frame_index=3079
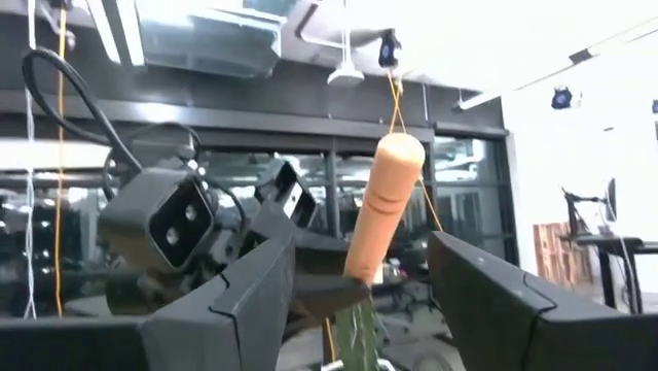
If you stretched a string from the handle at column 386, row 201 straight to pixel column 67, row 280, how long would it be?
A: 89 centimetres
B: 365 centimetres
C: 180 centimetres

B

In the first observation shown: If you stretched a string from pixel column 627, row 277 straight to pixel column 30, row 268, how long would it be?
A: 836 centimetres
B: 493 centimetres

B

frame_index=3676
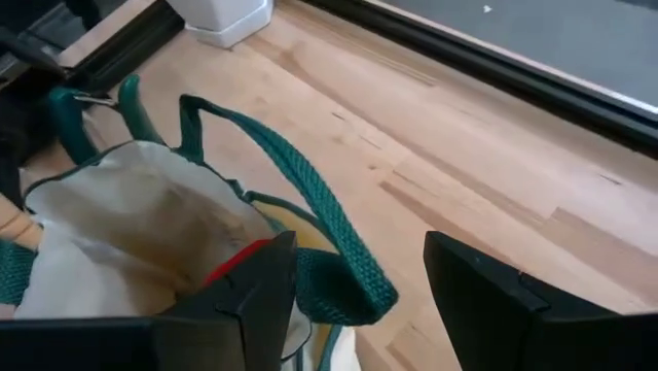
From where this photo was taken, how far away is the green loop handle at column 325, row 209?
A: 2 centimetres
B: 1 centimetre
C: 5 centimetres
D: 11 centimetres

D

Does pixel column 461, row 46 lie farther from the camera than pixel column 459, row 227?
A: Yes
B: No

A

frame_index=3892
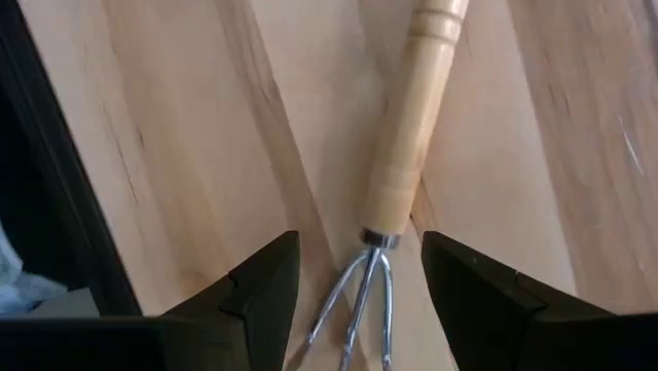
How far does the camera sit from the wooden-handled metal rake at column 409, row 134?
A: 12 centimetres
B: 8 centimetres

A

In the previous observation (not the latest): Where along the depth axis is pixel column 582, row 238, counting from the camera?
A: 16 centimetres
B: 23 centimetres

B

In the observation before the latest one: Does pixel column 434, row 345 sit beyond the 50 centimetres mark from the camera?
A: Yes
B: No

B

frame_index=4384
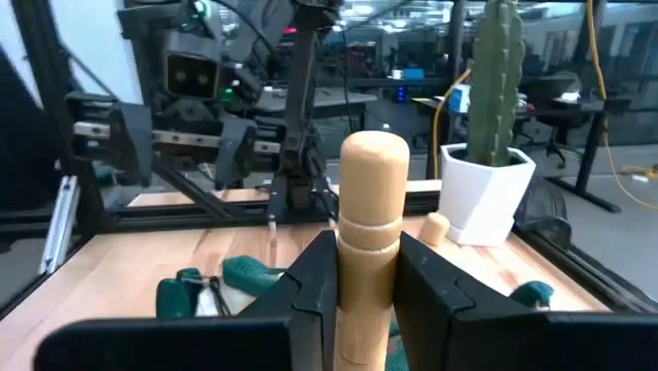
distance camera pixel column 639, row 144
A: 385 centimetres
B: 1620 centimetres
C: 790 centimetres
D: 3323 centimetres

A

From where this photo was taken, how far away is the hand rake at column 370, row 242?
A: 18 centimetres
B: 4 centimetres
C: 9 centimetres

C

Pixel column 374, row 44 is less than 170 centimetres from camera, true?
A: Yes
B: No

B

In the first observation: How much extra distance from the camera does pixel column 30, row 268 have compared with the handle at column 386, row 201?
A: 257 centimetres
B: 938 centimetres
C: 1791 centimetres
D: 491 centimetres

A

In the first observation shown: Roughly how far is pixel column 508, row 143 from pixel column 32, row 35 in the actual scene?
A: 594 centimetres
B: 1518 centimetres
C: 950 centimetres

A

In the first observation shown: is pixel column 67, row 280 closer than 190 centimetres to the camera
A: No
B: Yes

A

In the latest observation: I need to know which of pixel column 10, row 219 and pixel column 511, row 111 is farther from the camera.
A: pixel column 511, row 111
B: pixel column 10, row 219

B

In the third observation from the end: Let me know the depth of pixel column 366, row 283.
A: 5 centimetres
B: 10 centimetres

B

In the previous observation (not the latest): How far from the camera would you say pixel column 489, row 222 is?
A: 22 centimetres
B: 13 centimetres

B

